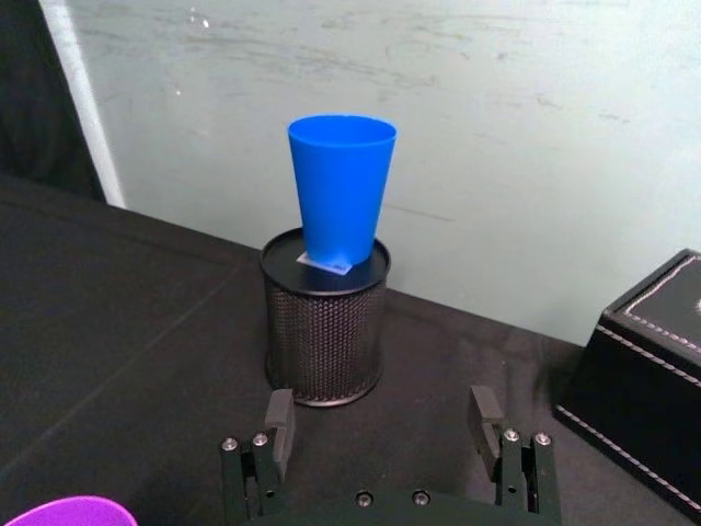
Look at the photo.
Of the purple cup @ 85,510 and the blue cup @ 342,152, the one in front from the camera's view is the purple cup.
The 3D distance between the purple cup @ 85,510 and the blue cup @ 342,152 comes to 190 mm.
The blue cup @ 342,152 has a width of 49 mm.
The longest side of the blue cup @ 342,152 is approximately 95 mm.
